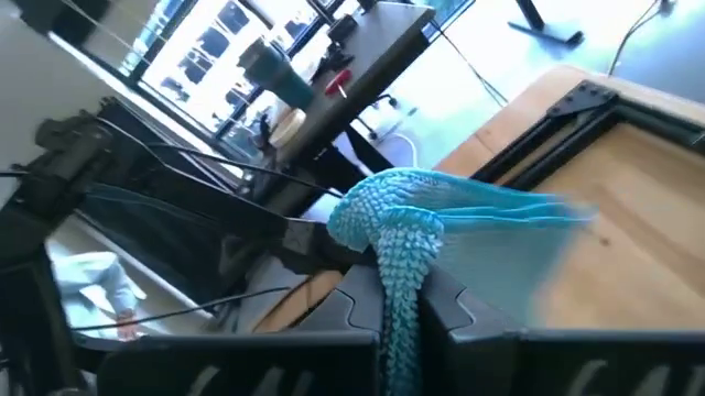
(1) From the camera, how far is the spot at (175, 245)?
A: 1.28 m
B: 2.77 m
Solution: B
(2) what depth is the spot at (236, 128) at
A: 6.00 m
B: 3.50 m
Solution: B
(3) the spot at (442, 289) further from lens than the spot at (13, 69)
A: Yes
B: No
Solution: B
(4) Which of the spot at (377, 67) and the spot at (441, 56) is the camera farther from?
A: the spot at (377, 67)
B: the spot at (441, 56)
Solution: B
